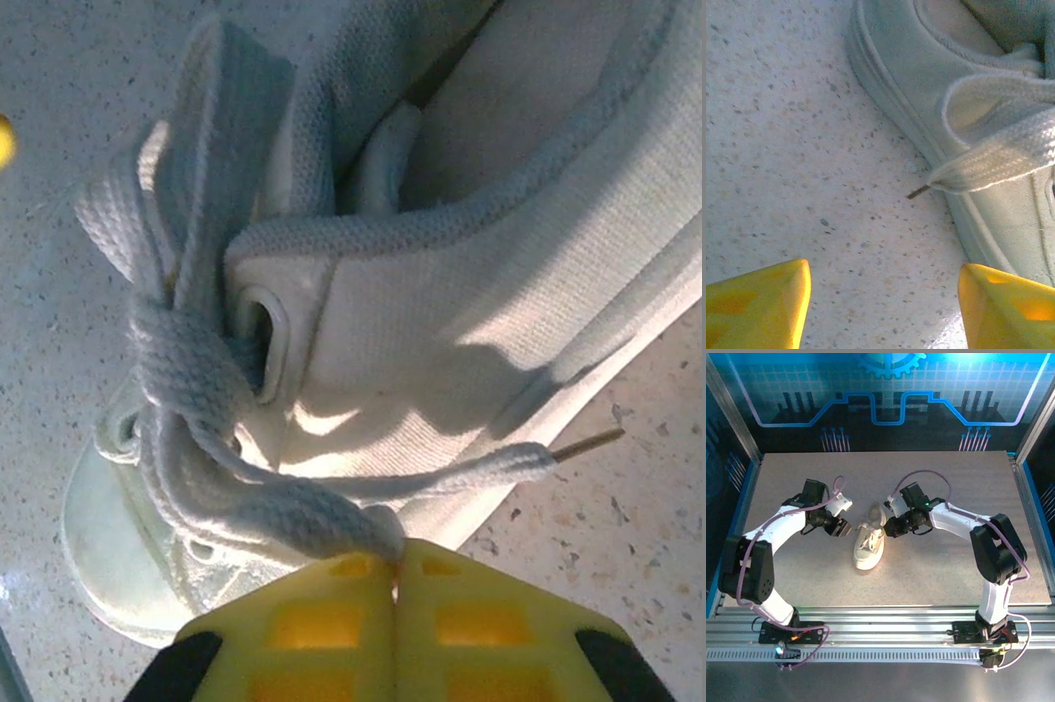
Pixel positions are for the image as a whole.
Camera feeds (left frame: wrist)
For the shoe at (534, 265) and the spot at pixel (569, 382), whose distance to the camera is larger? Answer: spot at pixel (569, 382)
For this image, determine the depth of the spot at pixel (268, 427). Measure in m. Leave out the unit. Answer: 0.101
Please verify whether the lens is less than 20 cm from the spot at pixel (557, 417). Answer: yep
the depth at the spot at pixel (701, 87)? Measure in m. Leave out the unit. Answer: 0.073
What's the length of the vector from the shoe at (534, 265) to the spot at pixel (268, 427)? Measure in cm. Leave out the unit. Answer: 5.2
